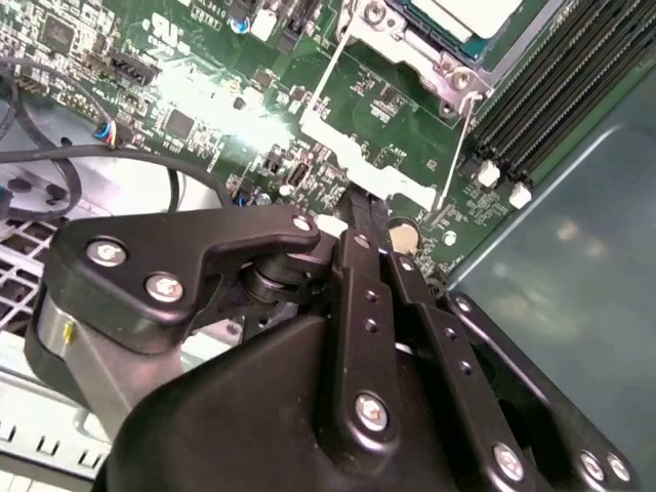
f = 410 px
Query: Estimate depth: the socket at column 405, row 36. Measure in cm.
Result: The depth is 16.4 cm.
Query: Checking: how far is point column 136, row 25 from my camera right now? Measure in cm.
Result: Looks like 16.8 cm.
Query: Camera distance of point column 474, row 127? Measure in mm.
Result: The camera is 188 mm from point column 474, row 127.
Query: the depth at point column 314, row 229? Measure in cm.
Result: Roughly 11.5 cm from the viewpoint.
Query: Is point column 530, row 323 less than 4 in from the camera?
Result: No.
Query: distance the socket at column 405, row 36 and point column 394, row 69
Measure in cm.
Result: approx 1.5 cm
